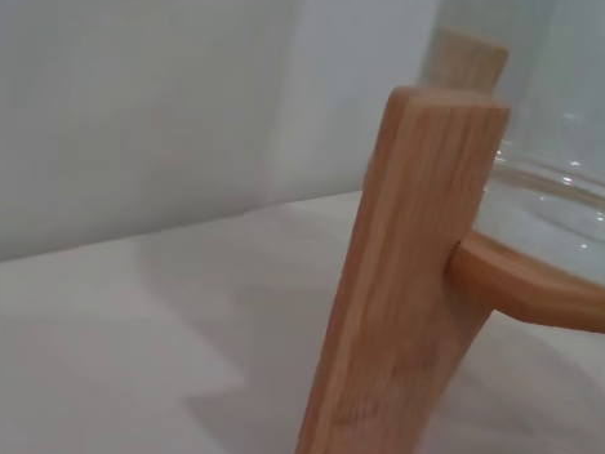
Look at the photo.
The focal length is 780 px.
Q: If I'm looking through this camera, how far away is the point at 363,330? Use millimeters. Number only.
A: 215
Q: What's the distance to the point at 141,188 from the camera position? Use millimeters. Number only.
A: 386
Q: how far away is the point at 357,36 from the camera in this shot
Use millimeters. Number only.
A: 434
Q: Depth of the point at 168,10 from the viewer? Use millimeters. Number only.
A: 346
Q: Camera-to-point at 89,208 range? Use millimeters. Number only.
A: 371
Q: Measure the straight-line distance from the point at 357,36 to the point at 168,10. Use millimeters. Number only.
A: 125
